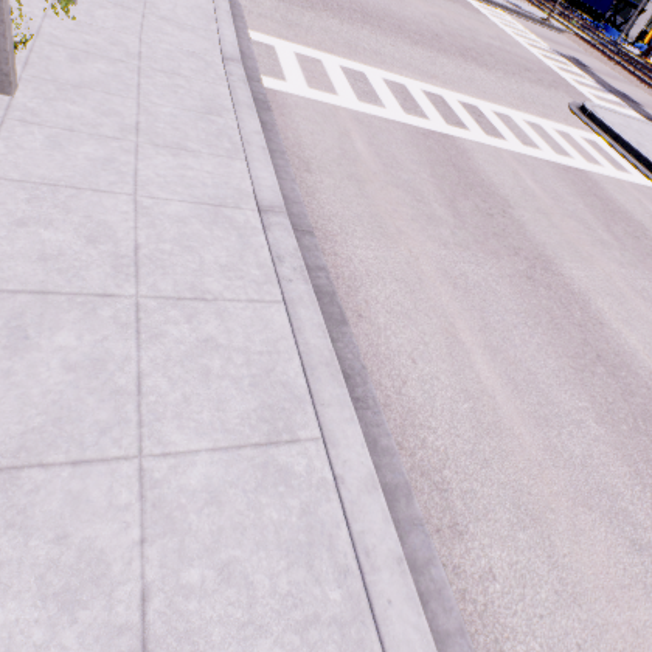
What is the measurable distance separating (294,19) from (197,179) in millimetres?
9041

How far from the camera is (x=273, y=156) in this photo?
6937 mm

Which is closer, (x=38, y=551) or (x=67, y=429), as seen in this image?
(x=38, y=551)

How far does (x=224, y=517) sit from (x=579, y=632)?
2.72m

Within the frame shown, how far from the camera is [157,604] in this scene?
9.03ft

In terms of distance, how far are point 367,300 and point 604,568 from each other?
10.8ft

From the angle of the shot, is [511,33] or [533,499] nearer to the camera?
[533,499]

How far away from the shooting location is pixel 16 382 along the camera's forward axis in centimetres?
338

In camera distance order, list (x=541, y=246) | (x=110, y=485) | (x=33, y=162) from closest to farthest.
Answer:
1. (x=110, y=485)
2. (x=33, y=162)
3. (x=541, y=246)

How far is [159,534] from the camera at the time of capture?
2988 mm

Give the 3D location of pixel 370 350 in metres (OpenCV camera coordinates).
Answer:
(0.46, 0.23, 4.95)

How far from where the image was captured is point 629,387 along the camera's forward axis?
5848 millimetres

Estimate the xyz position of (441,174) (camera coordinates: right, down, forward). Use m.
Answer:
(2.05, -2.66, 8.50)

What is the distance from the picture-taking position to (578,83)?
63.5ft

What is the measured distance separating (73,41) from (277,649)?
779 cm

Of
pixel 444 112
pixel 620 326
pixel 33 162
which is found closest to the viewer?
pixel 33 162

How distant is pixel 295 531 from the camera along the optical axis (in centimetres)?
322

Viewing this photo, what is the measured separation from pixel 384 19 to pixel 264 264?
47.5ft

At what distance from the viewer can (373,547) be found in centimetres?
327

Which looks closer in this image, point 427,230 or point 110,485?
point 110,485

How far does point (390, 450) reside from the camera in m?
4.10

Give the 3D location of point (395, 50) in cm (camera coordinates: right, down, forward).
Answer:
(195, -764, 1341)

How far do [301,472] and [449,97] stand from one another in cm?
1129
